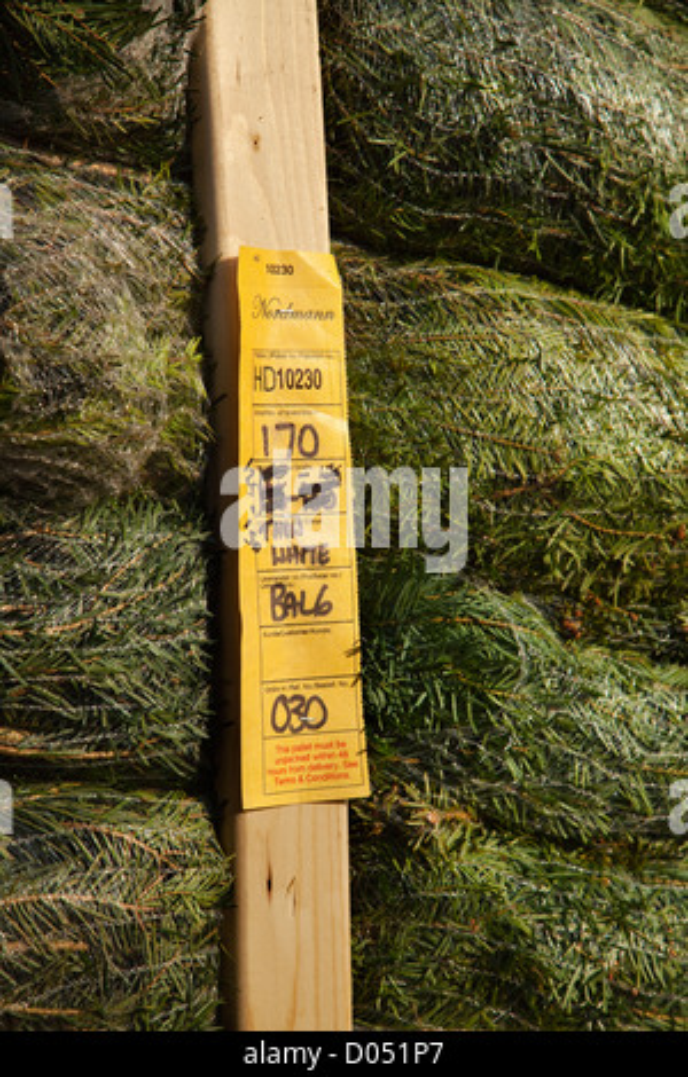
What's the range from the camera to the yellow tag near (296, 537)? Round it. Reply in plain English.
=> Looking through the camera, the yellow tag near (296, 537) is about 0.83 m away.
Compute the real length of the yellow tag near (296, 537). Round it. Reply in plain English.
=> Tip to tip, the yellow tag near (296, 537) measures about 0.29 m.
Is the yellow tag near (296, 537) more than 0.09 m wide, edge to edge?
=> nope
